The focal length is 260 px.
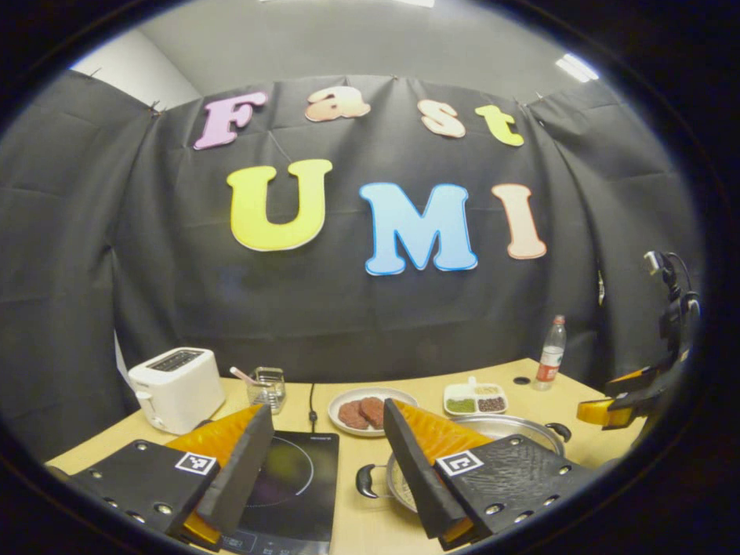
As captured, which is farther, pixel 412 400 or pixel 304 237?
pixel 304 237

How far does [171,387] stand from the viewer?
332mm

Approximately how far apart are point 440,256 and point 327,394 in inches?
23.53

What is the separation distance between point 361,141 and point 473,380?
0.960 m

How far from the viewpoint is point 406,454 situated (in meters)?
0.089

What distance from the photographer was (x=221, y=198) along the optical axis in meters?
0.707

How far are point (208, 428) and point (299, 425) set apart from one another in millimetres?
492

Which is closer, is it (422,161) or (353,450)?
(353,450)

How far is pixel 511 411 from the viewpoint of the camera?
449 mm

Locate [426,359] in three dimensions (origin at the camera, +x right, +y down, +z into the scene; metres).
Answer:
(0.199, 0.313, 0.802)

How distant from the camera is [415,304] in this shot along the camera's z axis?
79.9 cm

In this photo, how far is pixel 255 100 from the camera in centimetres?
75.0

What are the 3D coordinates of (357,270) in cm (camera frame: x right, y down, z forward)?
(-3.9, -2.6, 77.3)

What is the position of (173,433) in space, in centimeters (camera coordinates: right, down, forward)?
(-40.1, 39.0, 30.7)

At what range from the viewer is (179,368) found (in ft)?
1.258

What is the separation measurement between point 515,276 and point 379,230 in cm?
53.6

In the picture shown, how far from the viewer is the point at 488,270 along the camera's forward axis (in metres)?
0.814

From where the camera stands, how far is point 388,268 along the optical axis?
2.589 feet

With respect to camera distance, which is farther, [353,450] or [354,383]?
[354,383]

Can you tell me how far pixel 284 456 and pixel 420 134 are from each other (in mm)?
1144

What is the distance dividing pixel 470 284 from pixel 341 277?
437 mm

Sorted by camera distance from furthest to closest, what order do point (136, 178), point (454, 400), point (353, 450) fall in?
point (136, 178) > point (454, 400) > point (353, 450)

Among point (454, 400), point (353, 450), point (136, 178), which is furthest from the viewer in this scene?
point (136, 178)
